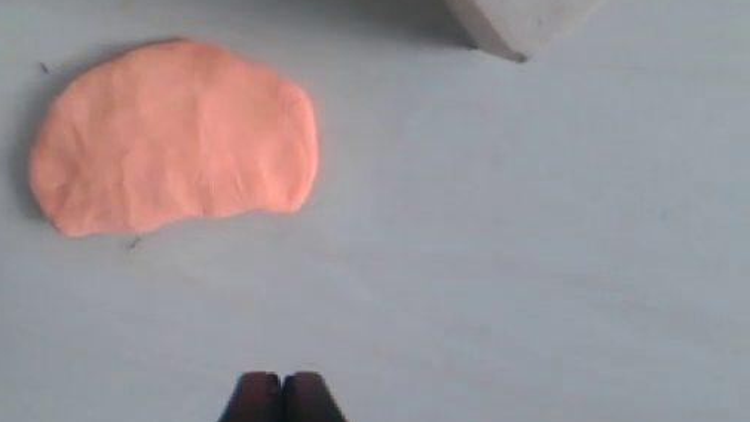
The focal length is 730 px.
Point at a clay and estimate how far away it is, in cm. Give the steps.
Position in the image: (180, 130)
Edge pixels: (32, 154), (313, 115)
Apparent span = sqrt((313 - 32)^2 + (154 - 115)^2) = 284 px
Real span: about 7.5 cm
Depth = focal length * real span / apparent span = 730 * 7.5 / 284 = 19.3 cm
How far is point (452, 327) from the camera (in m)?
0.20
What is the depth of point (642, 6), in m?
0.17
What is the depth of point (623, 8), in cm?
17.0
